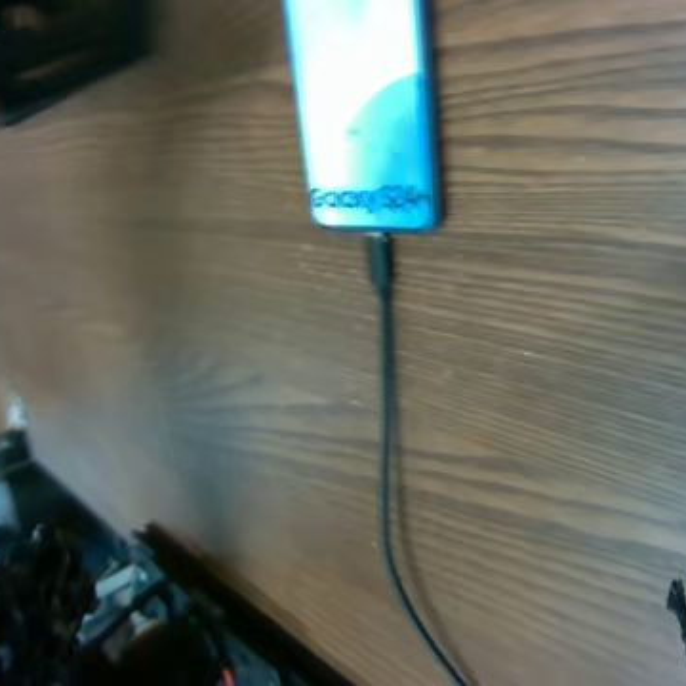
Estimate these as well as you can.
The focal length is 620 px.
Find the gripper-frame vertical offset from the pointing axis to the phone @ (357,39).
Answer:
7.8 cm up
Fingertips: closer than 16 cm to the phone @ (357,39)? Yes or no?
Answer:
no
